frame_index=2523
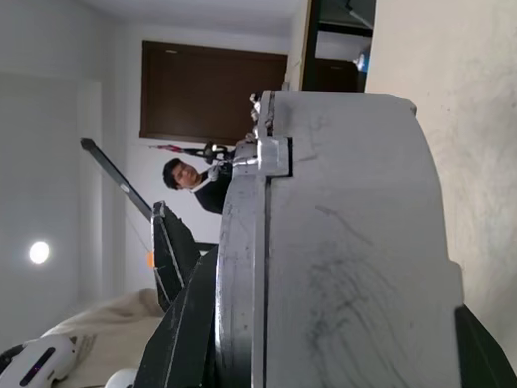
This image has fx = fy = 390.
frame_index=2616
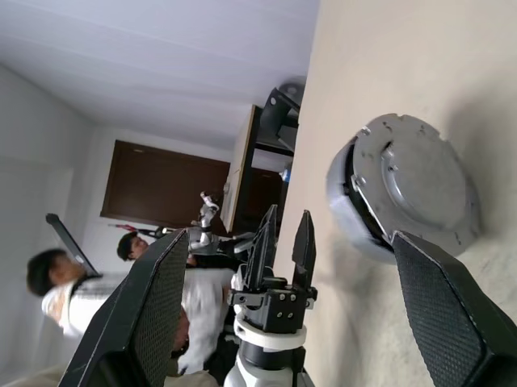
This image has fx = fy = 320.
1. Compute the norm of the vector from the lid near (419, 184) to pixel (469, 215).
Approx. 3.9 cm.
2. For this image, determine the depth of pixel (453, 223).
Approx. 17.5 cm.
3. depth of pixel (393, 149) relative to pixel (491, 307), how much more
Approx. 11.0 cm.
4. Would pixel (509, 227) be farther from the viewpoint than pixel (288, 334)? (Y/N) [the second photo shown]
N.
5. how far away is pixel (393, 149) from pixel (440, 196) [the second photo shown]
Approx. 3.7 cm.
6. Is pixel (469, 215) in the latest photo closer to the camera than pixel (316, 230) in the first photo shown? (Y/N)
N.
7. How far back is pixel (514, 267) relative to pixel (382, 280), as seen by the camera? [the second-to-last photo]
Approx. 16.7 cm.
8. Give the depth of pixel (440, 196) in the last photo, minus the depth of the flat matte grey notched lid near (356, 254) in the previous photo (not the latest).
11.1 cm.
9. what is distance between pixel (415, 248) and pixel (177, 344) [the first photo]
Approx. 4.2 cm.
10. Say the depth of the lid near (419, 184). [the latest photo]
Approx. 17.1 cm.
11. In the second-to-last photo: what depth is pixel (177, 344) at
Approx. 6.5 cm.
